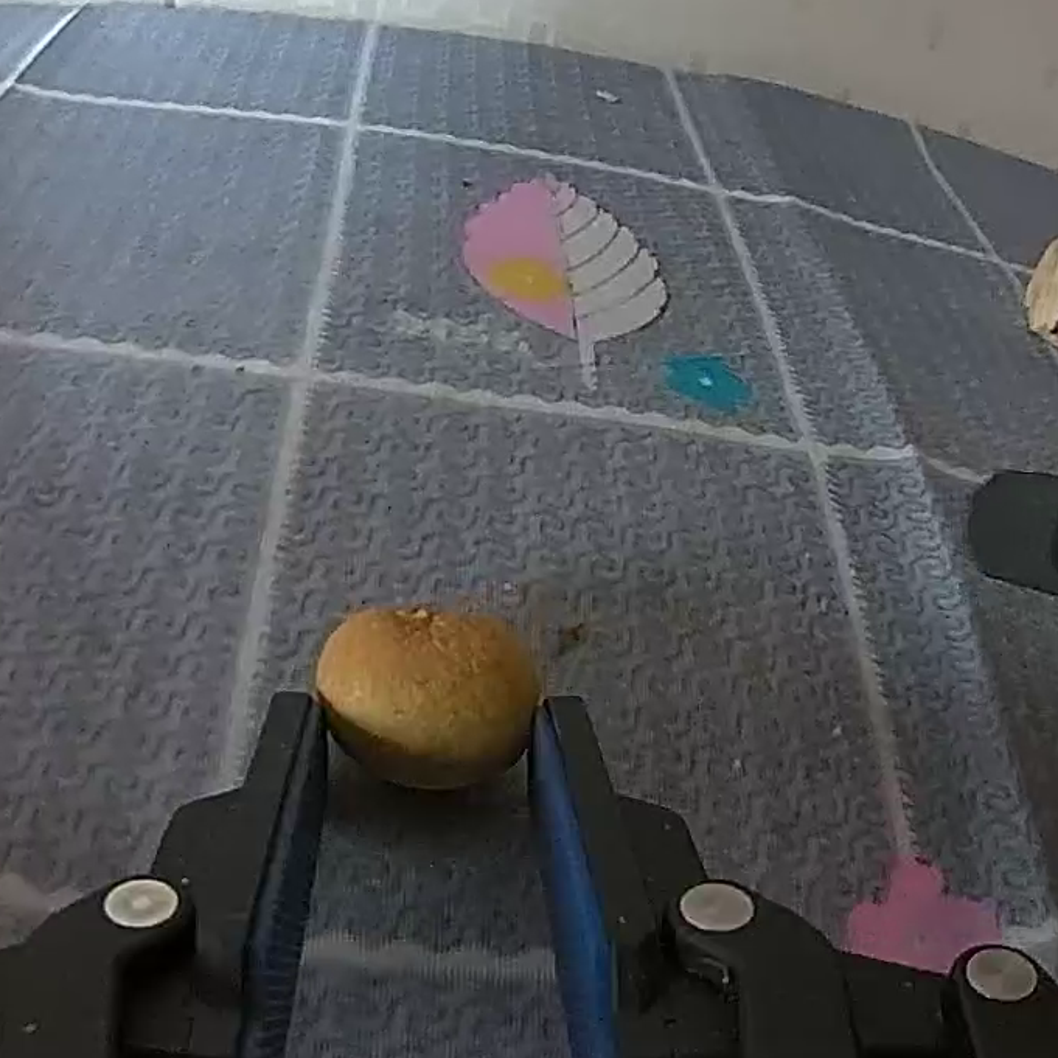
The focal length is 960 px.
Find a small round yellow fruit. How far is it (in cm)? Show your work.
Pixel: (426, 695)
Edge pixels: (319, 697), (538, 697)
Apparent span = 538 - 319 = 219 px
Physical span: about 2.8 cm
Depth = focal length * physical span / apparent span = 960 * 2.8 / 219 = 12.3 cm
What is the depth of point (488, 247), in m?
0.224
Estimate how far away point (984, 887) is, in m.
0.127
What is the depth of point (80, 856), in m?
0.116
